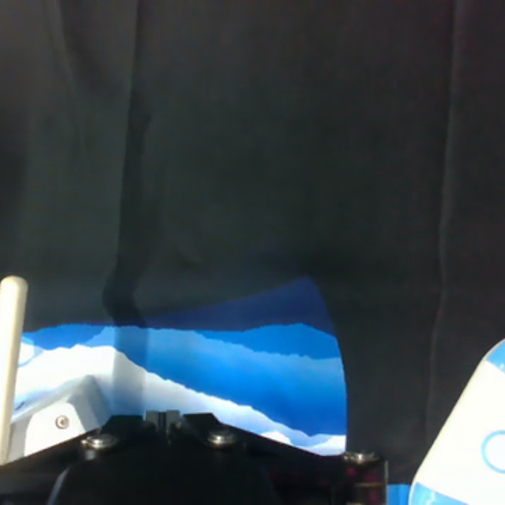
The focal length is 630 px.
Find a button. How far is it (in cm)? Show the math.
Position in the image: (504, 453)
Edge pixels: (503, 431), (503, 473)
Size in the image = 473 - 431 = 42 px
Actual size ≈ 2.5 cm
Depth = focal length · actual size / size in the image = 630 · 2.5 / 42 = 37.5 cm
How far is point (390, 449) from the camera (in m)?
0.421
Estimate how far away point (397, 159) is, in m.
0.419
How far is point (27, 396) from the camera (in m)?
0.429
